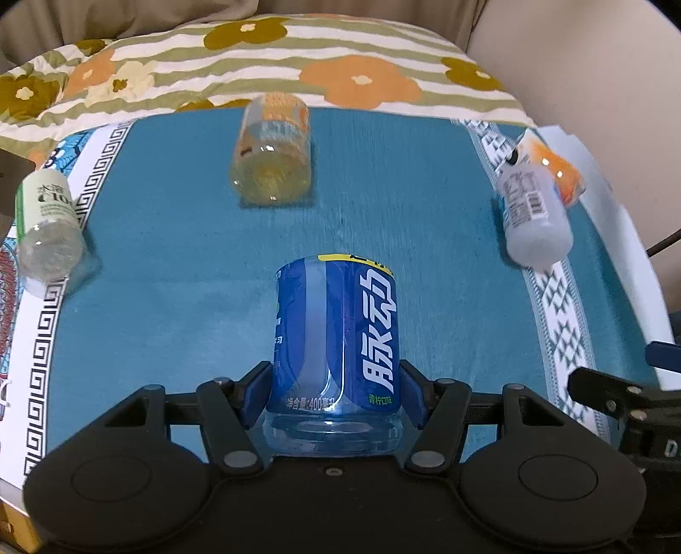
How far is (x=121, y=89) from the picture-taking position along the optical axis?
59.5 centimetres

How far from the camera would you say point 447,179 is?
272mm

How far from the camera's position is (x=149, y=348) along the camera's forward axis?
18.6 cm

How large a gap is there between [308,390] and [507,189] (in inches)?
8.94

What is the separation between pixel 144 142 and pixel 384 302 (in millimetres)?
300

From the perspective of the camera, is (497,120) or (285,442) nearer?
(285,442)

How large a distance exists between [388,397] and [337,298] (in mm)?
45

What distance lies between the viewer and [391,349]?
0.133 meters

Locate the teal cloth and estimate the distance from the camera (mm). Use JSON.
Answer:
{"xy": [170, 277], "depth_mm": 208}

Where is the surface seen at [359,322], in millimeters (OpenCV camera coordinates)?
(10, 11, 128)

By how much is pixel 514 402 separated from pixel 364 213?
0.192 meters

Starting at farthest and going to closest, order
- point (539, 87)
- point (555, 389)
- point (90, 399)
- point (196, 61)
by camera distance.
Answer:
point (539, 87) → point (196, 61) → point (555, 389) → point (90, 399)

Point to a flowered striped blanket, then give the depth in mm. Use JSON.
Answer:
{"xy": [297, 64], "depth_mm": 637}

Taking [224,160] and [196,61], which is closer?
[224,160]

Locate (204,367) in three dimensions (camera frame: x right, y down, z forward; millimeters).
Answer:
(-82, 45, 187)

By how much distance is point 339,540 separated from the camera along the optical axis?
40 mm

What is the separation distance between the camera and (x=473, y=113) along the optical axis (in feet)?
1.973

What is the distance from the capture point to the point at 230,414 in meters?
0.081

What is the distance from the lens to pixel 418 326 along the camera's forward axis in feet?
0.695

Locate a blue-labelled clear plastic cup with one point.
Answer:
(336, 340)
